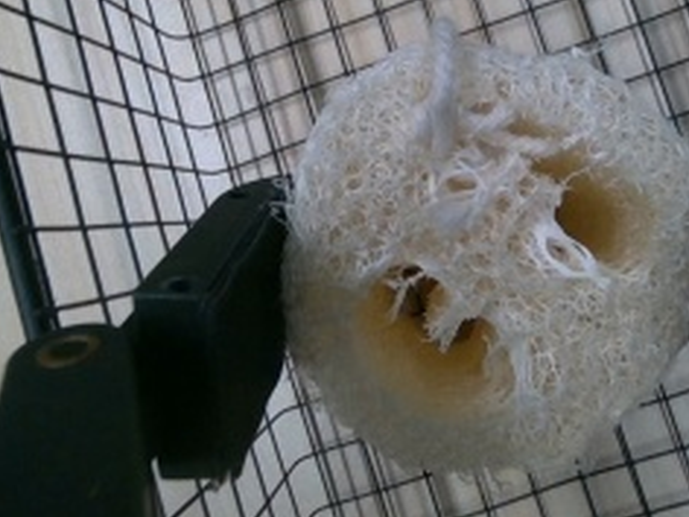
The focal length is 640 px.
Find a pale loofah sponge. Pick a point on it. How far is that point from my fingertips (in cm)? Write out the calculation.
Where the fingertips would meet: pixel (475, 209), depth ≈ 11.2 cm
Pale loofah sponge: pixel (497, 249), depth ≈ 7.3 cm
Ahead = object depth - fingertip depth = 7.3 - 11.2 = -3.9 cm
Right of the fingertips ≈ 0.0 cm
Down from the fingertips ≈ 0.2 cm
Total distance = sqrt(ahead^2 + right^2 + down^2) = sqrt((-3.9)^2 + 0.0^2 + 0.2^2) = 3.9 cm
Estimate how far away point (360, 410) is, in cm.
7.7
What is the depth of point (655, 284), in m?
0.075
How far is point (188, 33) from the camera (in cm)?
17.8
